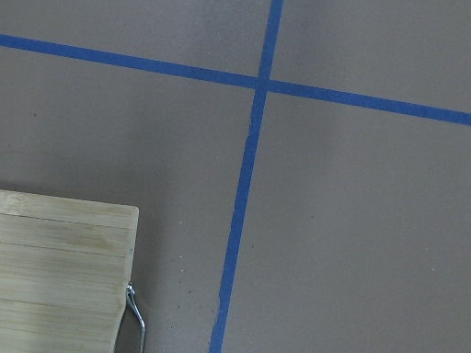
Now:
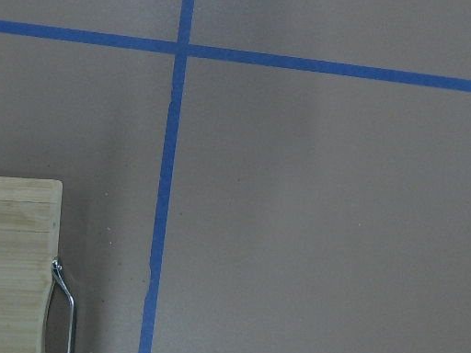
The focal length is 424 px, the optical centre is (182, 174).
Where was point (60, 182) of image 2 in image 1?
[137, 209]
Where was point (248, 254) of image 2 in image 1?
[318, 291]
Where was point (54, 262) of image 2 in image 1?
[129, 287]
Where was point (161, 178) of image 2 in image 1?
[234, 210]
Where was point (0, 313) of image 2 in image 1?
[75, 332]
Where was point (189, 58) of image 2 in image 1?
[268, 93]
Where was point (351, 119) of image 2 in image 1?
[429, 161]
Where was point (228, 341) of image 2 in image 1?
out of view
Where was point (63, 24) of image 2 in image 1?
[147, 55]
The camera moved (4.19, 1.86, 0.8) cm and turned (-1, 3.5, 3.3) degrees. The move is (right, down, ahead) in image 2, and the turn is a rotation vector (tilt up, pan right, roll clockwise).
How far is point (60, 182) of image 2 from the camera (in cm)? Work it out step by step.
Match in image 1: (137, 209)
Lens distortion: small
With the camera's turn undone = (137, 209) rotated by (1, -3.5, -3.3) degrees = (113, 205)
Shift in x = 113 - 60 = 53 px
Pixels from centre = 113 - 182 = -69 px
Depth = (focal length * move right - pixels from centre * move ahead) / shift = (424 * 4.19 - (-69) * 0.8) / 53 = (1776.56 - (-55.2)) / 53 = 1831.76 / 53 = 34.6 cm
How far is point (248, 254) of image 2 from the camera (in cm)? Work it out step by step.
Match in image 1: (318, 291)
Lens distortion: small
With the camera's turn undone = (318, 291) rotated by (1, -3.5, -3.3) degrees = (296, 274)
Shift in x = 296 - 248 = 48 px
Pixels from centre = 296 - 182 = 114 px
Depth = (focal length * move right - pixels from centre * move ahead) / shift = (424 * 4.19 - 114 * 0.8) / 48 = (1776.56 - 91.2) / 48 = 1685.36 / 48 = 35.1 cm
